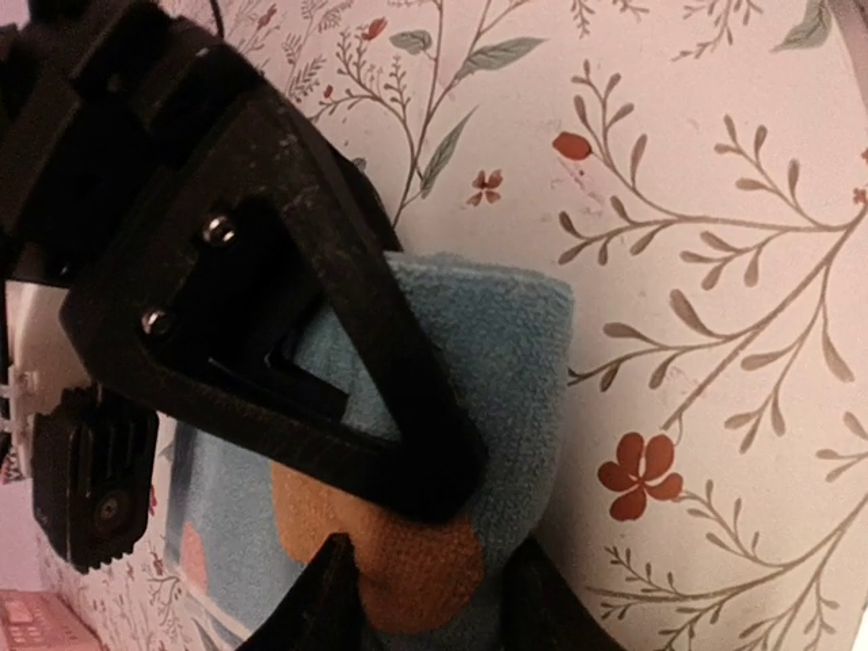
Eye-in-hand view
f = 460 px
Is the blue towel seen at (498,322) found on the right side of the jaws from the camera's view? yep
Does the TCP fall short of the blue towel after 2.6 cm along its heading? nope
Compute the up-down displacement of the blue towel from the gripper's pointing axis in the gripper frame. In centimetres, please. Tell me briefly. Approximately 5.2 cm up.
